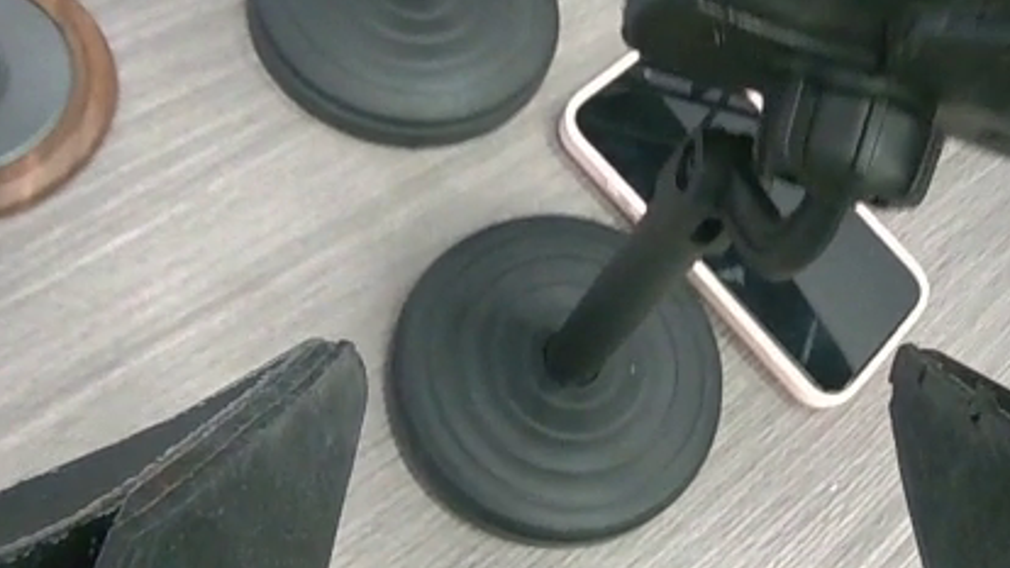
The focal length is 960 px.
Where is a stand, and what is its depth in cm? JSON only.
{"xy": [555, 359], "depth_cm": 30.5}
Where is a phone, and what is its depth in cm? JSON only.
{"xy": [825, 327], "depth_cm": 35.9}
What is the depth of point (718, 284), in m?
0.35
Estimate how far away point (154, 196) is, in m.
0.30
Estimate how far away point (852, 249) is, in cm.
37.4
